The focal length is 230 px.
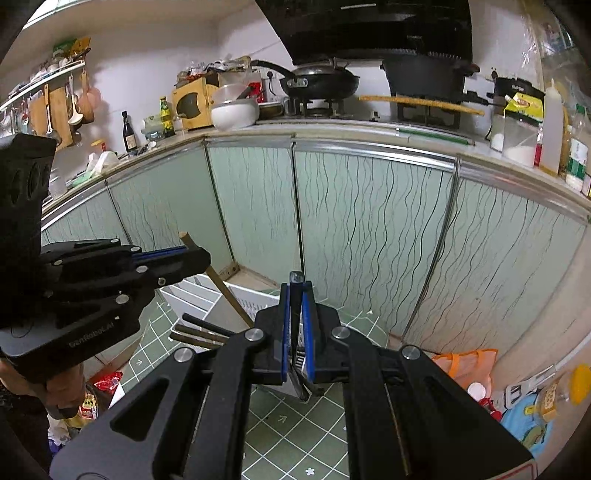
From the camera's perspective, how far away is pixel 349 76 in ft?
2.15

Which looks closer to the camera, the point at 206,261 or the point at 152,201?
the point at 206,261

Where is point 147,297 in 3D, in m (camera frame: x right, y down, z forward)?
(-0.076, 0.032, 0.098)

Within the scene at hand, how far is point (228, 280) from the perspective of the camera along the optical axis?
3.925 ft

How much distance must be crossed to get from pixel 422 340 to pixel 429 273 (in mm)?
304

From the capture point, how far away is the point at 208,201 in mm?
956

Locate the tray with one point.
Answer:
(244, 301)

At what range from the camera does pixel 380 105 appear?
878 millimetres

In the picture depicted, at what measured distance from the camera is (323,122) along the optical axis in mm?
595

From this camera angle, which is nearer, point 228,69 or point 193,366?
point 193,366

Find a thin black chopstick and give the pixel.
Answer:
(296, 380)

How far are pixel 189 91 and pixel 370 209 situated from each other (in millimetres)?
1120

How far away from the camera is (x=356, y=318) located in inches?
17.47

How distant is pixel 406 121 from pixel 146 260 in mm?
772

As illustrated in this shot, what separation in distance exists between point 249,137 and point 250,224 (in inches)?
14.47

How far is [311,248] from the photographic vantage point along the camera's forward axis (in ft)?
2.57

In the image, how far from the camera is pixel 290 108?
3.252 feet

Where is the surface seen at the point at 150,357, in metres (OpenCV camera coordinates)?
(-0.306, 0.261, 0.366)

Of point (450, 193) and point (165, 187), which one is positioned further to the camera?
point (165, 187)
